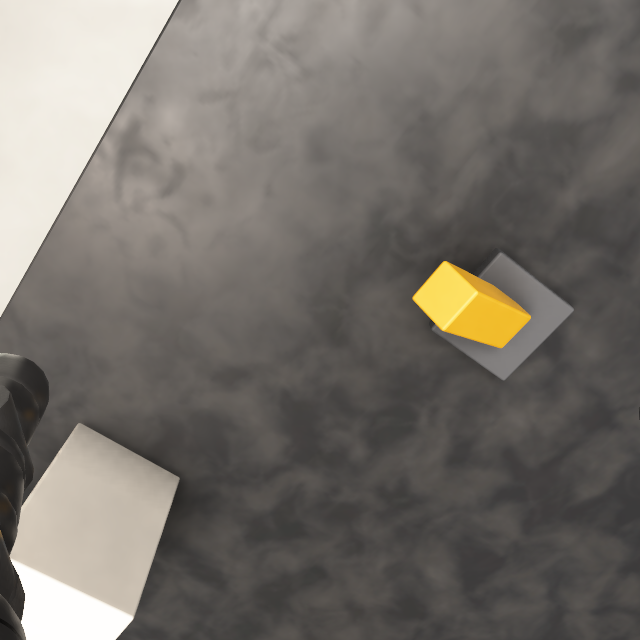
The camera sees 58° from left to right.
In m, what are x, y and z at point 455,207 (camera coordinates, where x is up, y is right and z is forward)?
(0.073, 0.088, 0.378)

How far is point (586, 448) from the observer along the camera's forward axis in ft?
1.497

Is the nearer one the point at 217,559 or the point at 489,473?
the point at 489,473

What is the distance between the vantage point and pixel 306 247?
0.389 metres

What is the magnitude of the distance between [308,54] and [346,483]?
1.037ft

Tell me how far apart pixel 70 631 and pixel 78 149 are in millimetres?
954

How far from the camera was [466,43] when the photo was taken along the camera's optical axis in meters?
0.339

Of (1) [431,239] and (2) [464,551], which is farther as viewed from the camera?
(2) [464,551]

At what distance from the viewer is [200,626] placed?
0.537 metres

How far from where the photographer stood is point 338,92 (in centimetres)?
35.0

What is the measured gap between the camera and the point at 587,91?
35.0cm

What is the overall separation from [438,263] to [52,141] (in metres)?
0.956

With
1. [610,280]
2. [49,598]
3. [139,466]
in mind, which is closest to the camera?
[49,598]

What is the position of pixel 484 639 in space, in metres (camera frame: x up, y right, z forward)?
(-0.299, 0.154, 0.545)

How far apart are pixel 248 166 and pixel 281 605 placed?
0.389 meters

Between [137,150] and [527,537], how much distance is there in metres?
0.430

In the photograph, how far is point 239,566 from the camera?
50.7 centimetres

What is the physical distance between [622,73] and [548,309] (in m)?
0.150

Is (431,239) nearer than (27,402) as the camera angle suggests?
No

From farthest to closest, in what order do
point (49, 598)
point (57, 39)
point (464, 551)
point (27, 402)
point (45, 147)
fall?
1. point (45, 147)
2. point (57, 39)
3. point (464, 551)
4. point (49, 598)
5. point (27, 402)

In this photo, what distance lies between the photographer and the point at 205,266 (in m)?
0.394

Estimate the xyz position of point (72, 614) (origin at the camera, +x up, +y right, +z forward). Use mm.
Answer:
(-175, -147, 346)

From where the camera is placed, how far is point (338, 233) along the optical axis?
0.385 meters
